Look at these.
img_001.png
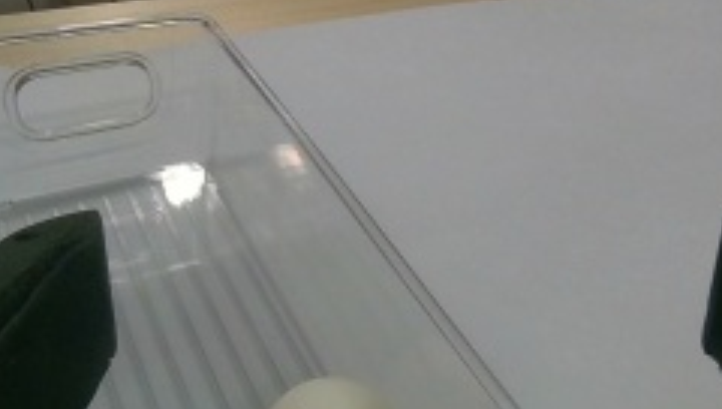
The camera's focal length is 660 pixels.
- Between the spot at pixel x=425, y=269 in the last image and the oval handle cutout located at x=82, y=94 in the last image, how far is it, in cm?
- The distance is about 15.2 centimeters.
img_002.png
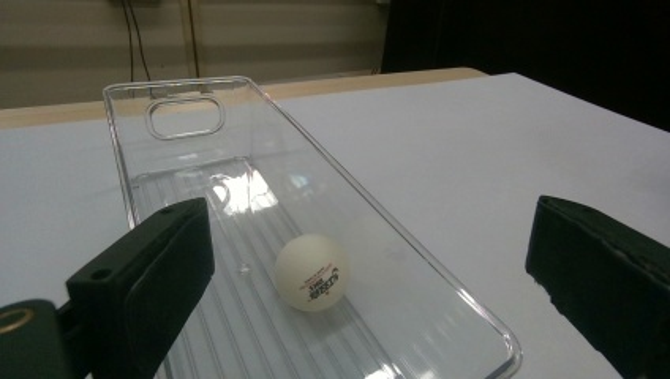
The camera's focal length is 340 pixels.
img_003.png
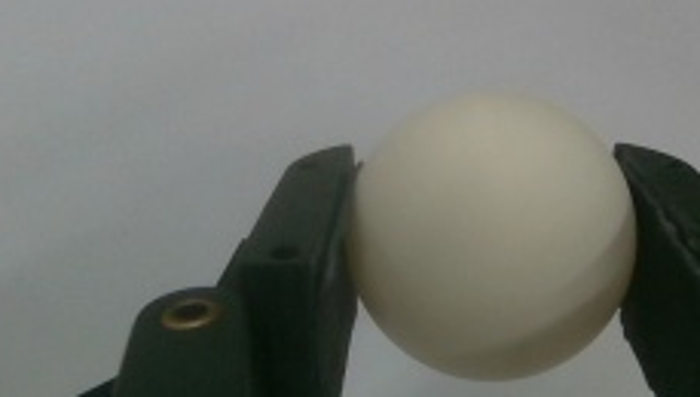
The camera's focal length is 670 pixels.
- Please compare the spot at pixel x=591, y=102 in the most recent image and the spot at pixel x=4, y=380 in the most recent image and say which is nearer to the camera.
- It's the spot at pixel x=4, y=380 in the most recent image.
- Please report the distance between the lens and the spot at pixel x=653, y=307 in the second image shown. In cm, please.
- Somewhere near 5.9 centimeters.
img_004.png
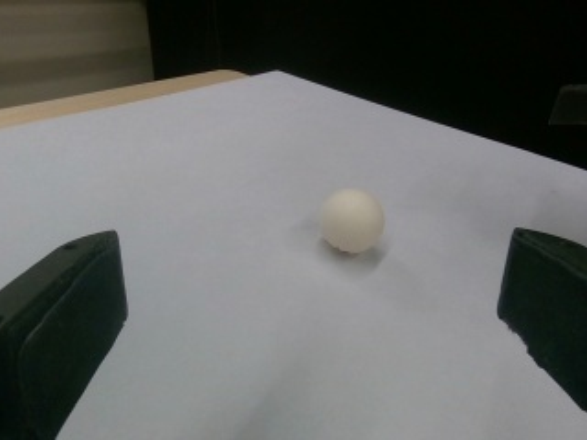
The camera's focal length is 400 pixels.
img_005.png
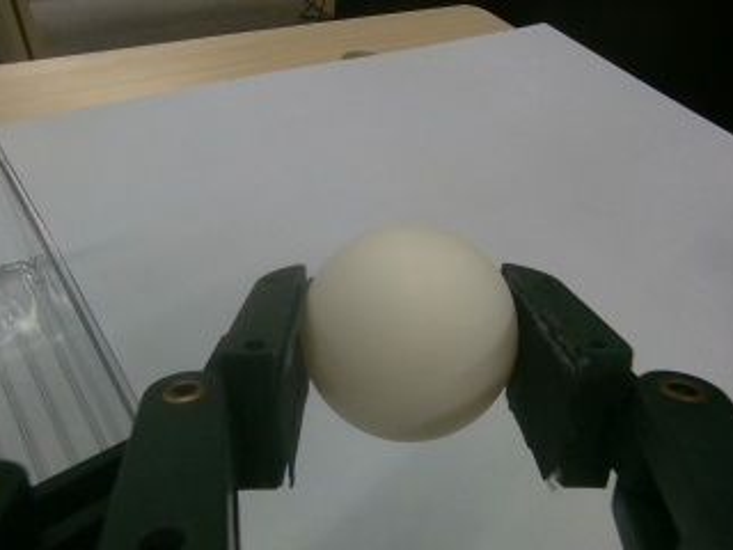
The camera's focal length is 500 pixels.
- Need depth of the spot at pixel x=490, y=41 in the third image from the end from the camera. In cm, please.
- 26.6 centimeters from the camera.
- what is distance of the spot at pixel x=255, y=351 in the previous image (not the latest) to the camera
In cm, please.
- Close to 18.7 centimeters.
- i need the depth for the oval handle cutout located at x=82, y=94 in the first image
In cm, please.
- About 24.8 centimeters from the camera.
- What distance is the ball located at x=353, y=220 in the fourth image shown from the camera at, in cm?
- 23.3 centimeters.
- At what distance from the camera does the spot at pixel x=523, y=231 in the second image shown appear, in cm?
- 27.6 centimeters from the camera.
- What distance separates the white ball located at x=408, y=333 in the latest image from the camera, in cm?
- Its depth is about 6.8 centimeters.
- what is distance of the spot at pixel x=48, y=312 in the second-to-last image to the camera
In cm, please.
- Around 6.0 centimeters.
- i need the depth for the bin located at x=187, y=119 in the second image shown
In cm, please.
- I'd estimate 26.5 centimeters.
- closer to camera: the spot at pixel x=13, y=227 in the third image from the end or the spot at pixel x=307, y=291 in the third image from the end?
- It's the spot at pixel x=307, y=291 in the third image from the end.
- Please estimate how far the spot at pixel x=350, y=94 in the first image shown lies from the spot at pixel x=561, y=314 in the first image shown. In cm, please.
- Around 16.6 centimeters, point to point.
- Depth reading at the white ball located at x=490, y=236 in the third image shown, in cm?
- That's 6.9 centimeters.
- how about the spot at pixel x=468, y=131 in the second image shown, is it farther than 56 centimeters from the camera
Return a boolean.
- false
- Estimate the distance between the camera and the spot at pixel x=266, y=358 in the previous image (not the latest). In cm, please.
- Its depth is about 18.4 centimeters.
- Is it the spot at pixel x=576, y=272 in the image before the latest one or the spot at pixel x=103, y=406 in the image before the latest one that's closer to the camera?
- I'd say the spot at pixel x=576, y=272 in the image before the latest one.
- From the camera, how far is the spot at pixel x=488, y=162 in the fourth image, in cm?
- Maybe 41.3 centimeters.
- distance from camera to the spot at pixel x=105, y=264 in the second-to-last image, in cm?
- The spot at pixel x=105, y=264 in the second-to-last image sits about 7.7 centimeters away.
